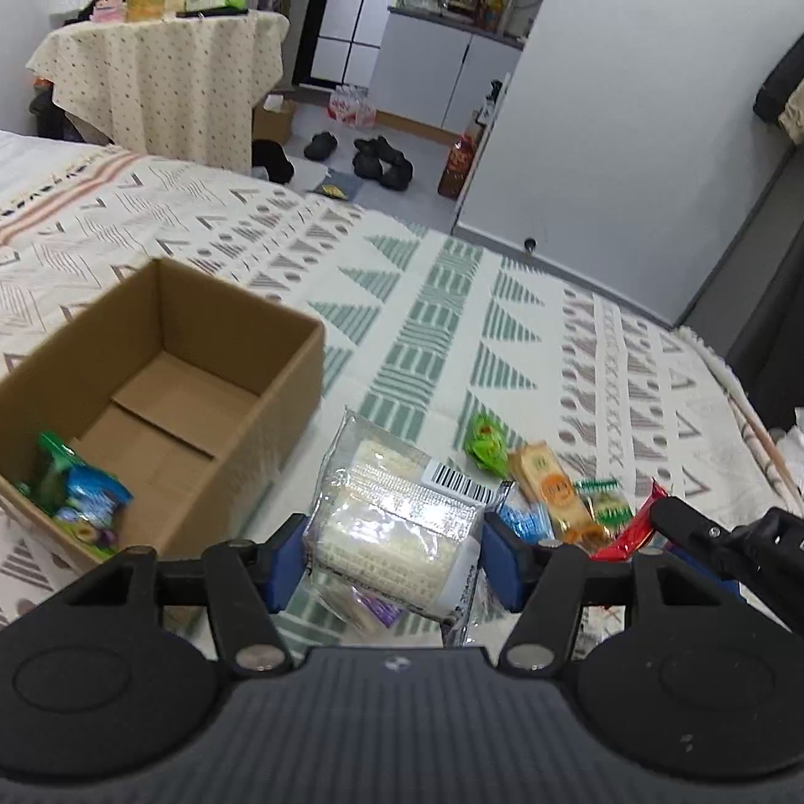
**Question:** If a scanner read this picture from top to bottom, which of the orange biscuit pack located at (x=552, y=489) or the bottle located at (x=459, y=164) would get scanned last?
**Answer:** the orange biscuit pack

**Question:** To put the green-striped pack located at (x=608, y=501) dead centre, is aiming the camera a bit more to the left the correct fix?
**Answer:** no

